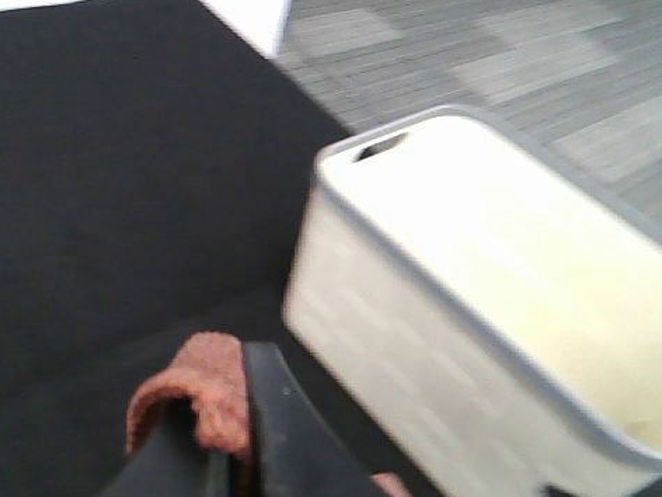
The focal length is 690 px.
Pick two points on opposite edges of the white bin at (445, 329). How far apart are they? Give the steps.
Actual size ~ 31.3 cm
Edges: (379, 423), (619, 201)
Apparent size = sqrt((619 - 379)**2 + (423 - 201)**2) = 327 px
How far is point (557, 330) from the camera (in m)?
0.74
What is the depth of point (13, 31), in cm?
103.7
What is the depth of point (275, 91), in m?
1.06
